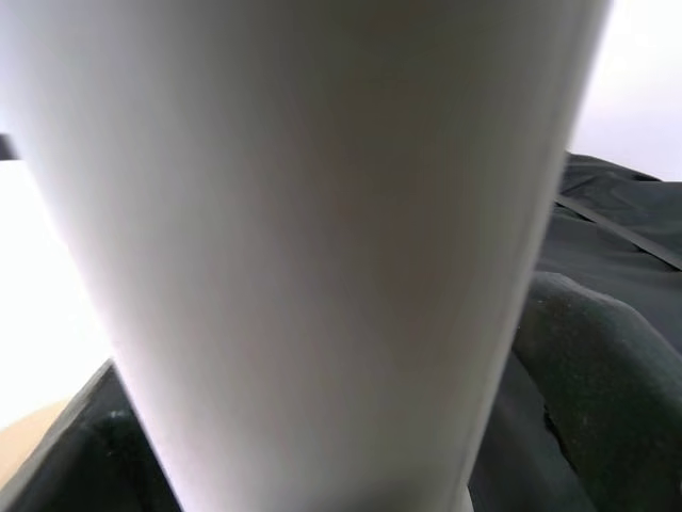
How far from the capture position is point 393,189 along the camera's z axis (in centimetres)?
4.7

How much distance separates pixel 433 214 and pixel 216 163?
2.4cm

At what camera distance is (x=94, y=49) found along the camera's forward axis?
41 mm

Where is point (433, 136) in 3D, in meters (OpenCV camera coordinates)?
(0.010, -0.012, 0.045)

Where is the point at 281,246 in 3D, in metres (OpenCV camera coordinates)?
(-0.007, -0.001, 0.051)

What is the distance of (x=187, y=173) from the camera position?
47mm

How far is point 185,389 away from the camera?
0.201 ft

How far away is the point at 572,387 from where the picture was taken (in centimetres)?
6.6

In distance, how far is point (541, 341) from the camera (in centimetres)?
7.2

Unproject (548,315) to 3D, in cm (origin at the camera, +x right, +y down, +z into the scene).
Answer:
(3.4, 1.0, 7.2)

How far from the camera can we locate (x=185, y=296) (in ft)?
0.180

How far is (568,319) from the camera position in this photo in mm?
68

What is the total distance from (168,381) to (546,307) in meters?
0.060

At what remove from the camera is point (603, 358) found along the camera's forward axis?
0.206ft
